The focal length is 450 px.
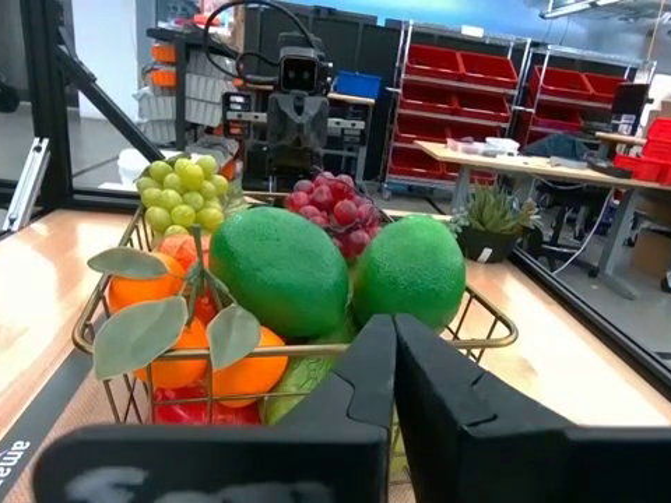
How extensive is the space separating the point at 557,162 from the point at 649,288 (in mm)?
1134

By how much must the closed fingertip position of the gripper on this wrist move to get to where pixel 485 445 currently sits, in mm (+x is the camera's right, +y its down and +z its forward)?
(4, 3, -57)

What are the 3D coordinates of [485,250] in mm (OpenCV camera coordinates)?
(231, -1, 689)

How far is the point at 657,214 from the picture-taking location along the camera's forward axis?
10.204 feet

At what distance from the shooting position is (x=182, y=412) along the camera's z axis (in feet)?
0.772

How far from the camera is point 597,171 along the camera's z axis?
8.838 ft

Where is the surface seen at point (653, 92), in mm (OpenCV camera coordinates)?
(3189, -1591, 4431)

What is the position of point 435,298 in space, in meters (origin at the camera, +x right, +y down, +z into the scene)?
(0.058, 0.027, 0.261)

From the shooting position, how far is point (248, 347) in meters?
0.201

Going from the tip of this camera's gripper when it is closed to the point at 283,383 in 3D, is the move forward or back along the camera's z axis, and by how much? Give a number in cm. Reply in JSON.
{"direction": "forward", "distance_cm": 13.2}

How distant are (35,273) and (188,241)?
31.3cm

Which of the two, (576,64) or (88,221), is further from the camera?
(576,64)

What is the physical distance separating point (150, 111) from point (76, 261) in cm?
229.7

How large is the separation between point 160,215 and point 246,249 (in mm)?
146

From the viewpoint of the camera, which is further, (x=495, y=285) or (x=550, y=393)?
(x=495, y=285)

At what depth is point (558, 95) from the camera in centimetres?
451.4

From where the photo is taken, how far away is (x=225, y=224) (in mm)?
252

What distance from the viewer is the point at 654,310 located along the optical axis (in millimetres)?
2706

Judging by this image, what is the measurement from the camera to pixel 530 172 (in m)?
2.565

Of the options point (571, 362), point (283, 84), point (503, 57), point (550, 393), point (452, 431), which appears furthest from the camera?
point (503, 57)

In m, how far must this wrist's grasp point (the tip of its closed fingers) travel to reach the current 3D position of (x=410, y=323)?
0.012

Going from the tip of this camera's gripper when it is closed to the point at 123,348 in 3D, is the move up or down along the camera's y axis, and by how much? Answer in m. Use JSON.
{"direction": "down", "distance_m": 0.020}

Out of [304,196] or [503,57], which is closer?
[304,196]

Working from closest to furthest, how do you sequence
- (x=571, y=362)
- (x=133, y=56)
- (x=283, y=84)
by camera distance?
(x=571, y=362) < (x=283, y=84) < (x=133, y=56)

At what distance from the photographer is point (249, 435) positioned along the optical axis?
0.034m

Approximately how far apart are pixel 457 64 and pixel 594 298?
2.635 metres

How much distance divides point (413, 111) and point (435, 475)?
14.905 ft
